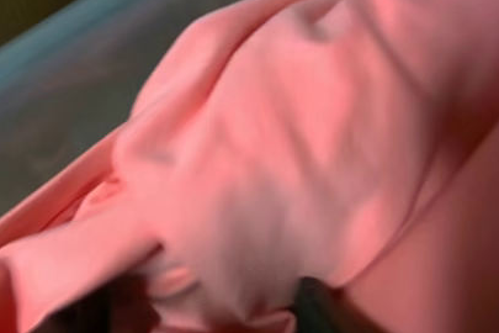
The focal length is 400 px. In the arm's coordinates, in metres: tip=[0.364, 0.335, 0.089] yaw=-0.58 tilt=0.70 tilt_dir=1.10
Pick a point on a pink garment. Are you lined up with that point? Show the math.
Pink garment: pixel (306, 156)
Where the gripper would land, going straight down: (201, 311)
Offset right in the image ≈ 0.024 m
Offset up in the image ≈ 0.033 m
Image right, in the arm's axes = (cos(yaw), sin(yaw)) = (cos(-0.58), sin(-0.58)) = (0.836, -0.548)
Image up, in the arm's axes = (-sin(yaw), cos(yaw)) = (0.548, 0.836)
Move = offset right × image right + offset up × image up = 0.024 × (0.836, -0.548) + 0.033 × (0.548, 0.836) = (0.038, 0.014) m
New position = tip + move = (0.364, 0.335) + (0.038, 0.014) = (0.402, 0.349) m
Length of the move = √(0.038² + 0.014²) = 0.040 m
Lined up (within 0.02 m)? 0.040 ≥ 0.02, so no
